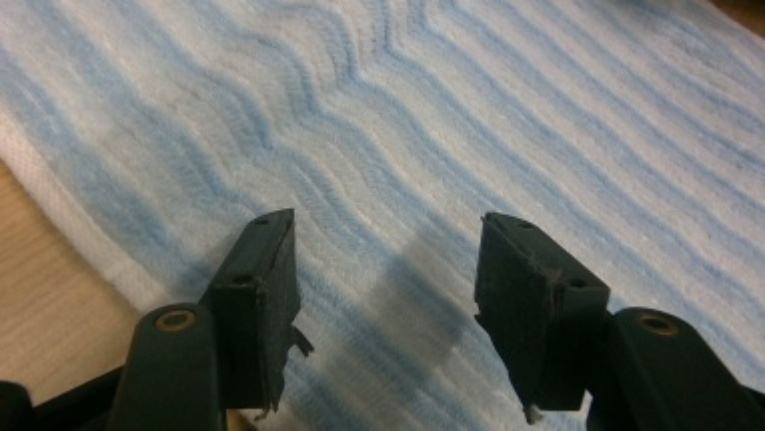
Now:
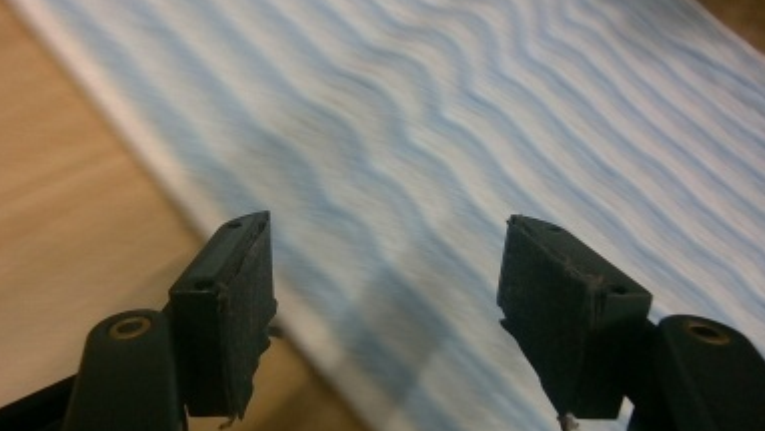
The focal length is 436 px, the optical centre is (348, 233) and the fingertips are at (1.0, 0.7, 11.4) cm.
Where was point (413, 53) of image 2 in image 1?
[325, 4]
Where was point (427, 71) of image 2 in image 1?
[342, 25]
